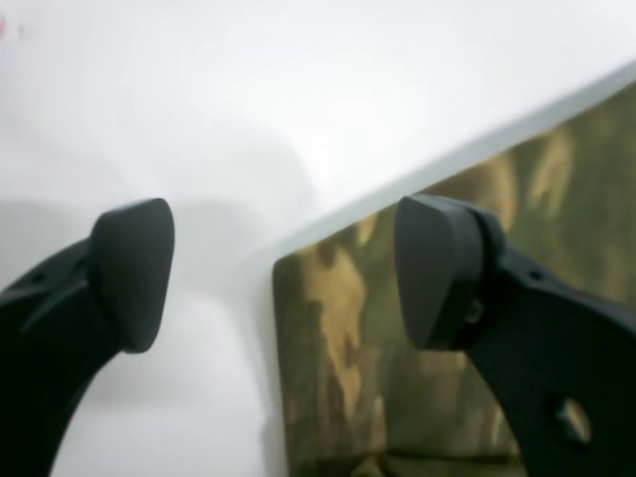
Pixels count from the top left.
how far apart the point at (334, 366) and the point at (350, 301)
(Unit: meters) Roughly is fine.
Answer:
0.03m
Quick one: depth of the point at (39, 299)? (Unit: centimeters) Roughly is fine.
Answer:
6cm
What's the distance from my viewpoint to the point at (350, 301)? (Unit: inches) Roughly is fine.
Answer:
6in
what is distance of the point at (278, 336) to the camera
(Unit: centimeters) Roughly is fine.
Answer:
16cm
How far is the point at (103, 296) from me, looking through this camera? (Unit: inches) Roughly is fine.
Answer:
3in
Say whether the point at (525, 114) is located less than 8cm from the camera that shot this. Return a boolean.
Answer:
False
